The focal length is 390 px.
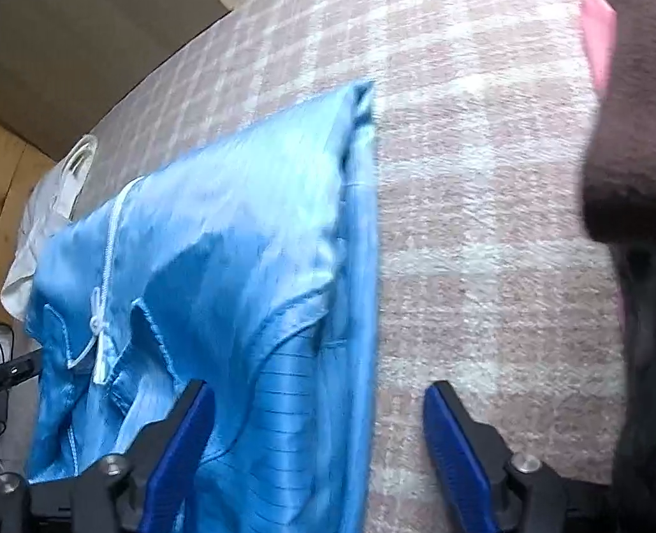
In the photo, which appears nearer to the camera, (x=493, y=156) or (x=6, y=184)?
(x=493, y=156)

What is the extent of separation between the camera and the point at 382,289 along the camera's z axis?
167mm

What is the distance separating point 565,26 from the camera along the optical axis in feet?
0.487

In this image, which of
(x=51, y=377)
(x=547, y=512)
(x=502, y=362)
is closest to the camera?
(x=547, y=512)

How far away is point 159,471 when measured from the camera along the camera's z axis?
0.074 meters

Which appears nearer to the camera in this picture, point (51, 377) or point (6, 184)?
point (51, 377)

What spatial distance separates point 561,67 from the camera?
14.6cm

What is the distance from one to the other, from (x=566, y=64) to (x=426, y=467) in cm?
19.0

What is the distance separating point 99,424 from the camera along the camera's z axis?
0.656 feet

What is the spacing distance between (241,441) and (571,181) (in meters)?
0.163

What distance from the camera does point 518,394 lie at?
12.3cm

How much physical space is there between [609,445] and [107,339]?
24.5 cm

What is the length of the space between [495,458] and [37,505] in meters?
0.107

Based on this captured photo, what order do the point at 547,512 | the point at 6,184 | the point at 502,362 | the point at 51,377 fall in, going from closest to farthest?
the point at 547,512 → the point at 502,362 → the point at 51,377 → the point at 6,184

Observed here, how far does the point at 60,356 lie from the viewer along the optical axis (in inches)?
9.65

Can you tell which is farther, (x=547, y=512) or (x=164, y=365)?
(x=164, y=365)

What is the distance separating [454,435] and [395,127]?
0.152 meters

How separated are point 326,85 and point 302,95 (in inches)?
0.72

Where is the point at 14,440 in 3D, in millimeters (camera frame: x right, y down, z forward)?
(-504, 275, 434)

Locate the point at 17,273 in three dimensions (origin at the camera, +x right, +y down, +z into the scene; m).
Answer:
(-0.417, 0.004, 0.408)

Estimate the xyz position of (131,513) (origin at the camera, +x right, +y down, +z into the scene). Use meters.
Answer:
(-0.040, 0.050, 0.061)

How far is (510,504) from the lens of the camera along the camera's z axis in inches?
2.59

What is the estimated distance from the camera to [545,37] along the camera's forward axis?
154 millimetres
